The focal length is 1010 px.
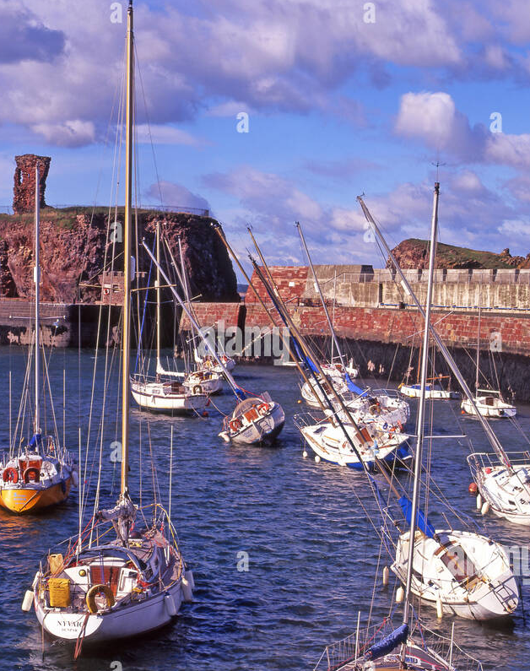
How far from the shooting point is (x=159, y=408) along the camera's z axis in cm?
5962

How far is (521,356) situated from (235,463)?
1177 inches

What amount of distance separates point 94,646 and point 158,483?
18.3 metres

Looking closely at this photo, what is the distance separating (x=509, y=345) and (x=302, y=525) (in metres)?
40.9

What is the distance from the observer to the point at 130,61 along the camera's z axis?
24.3 meters

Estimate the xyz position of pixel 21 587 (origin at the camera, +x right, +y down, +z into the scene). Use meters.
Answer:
(-6.25, 6.46, 25.55)

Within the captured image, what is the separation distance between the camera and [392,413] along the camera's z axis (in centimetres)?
4896

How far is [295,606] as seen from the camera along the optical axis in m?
24.8

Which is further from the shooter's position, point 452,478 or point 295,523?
point 452,478

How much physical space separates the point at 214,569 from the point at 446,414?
3308 cm

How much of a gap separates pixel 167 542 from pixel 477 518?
13.5 metres

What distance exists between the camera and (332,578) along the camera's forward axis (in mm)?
27266

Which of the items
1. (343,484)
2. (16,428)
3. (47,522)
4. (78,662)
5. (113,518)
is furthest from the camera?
(16,428)

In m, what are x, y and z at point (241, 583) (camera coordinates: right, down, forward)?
(-0.61, 6.58, 26.48)

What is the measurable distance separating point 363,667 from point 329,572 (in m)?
10.6

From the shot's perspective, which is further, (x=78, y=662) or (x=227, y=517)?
(x=227, y=517)

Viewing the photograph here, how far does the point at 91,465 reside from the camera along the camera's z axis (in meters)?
42.7

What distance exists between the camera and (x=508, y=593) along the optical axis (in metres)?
23.4

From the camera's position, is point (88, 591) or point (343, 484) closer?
point (88, 591)

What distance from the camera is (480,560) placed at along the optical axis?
2422 centimetres

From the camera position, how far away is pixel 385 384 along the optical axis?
76.5 meters

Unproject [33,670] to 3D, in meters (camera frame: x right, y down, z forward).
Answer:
(-4.73, 6.84, 20.23)

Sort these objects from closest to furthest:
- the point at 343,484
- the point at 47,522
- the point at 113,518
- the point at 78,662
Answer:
the point at 78,662 < the point at 113,518 < the point at 47,522 < the point at 343,484
